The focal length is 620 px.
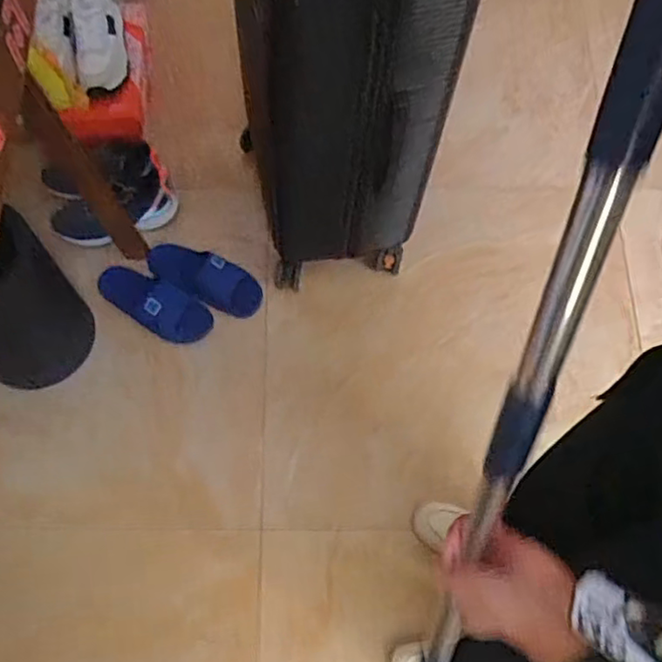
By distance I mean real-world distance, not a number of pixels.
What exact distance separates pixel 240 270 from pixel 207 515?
553 millimetres

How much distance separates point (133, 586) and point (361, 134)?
932mm

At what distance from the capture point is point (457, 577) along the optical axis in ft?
1.404

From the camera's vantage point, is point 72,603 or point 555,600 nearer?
point 555,600

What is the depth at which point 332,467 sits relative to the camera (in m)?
1.264

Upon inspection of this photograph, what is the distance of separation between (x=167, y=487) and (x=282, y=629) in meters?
0.412

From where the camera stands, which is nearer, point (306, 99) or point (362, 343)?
point (306, 99)

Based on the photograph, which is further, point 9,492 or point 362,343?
point 362,343

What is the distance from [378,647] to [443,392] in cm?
54.7

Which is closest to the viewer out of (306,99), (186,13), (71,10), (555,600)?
(555,600)

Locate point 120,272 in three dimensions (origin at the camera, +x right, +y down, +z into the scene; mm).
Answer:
(-466, -119, 1403)

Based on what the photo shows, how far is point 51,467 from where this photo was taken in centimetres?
119.2

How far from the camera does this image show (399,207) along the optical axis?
4.285 ft

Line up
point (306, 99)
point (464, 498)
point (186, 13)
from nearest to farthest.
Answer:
point (306, 99) → point (464, 498) → point (186, 13)

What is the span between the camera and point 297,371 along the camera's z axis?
1.360 m

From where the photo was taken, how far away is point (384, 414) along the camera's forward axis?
1.329 m

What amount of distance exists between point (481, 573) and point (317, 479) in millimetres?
851

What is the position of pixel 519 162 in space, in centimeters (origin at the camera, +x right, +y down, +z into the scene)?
(45.1, -38.6, 164.5)

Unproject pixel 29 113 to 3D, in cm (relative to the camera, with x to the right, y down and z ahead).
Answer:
(-61.8, -42.8, 134.6)

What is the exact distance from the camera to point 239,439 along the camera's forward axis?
1344 millimetres

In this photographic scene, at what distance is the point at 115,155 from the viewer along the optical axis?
142.8cm

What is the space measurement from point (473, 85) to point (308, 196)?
686mm

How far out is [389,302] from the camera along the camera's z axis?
4.748 feet
